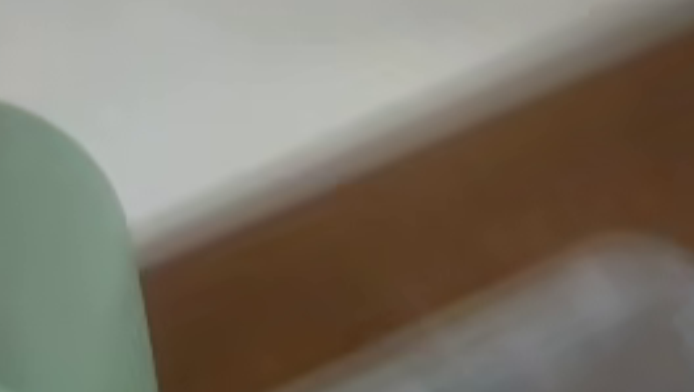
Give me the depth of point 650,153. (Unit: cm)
50.2 cm
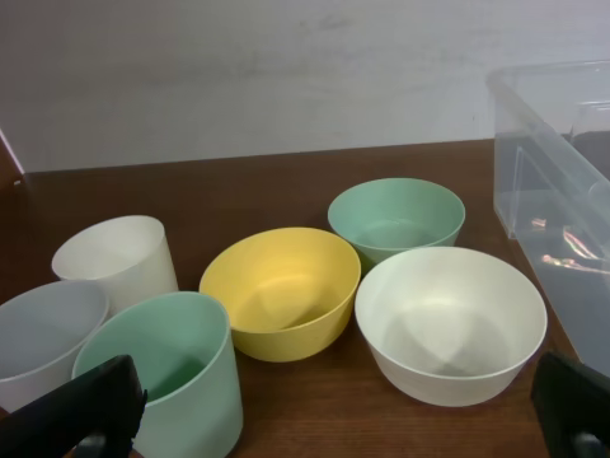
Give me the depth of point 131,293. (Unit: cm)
28.7 cm
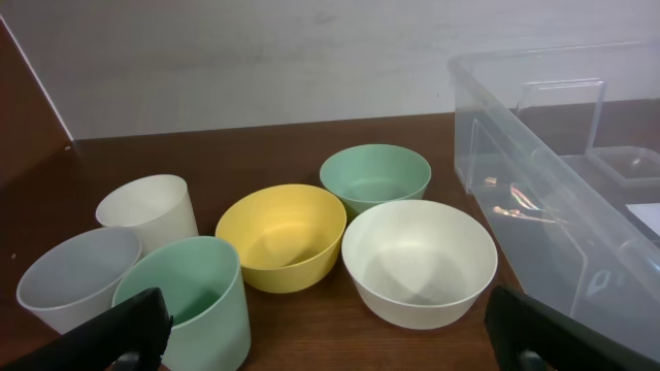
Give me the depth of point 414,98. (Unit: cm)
58.6 cm
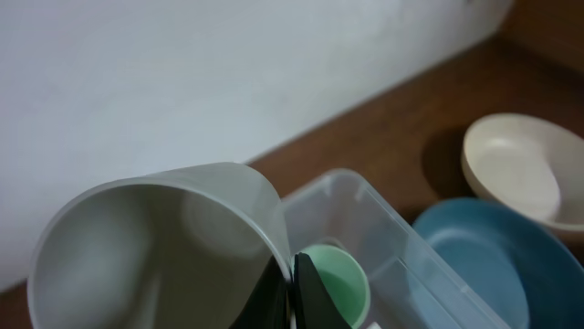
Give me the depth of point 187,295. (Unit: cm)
13.7 cm
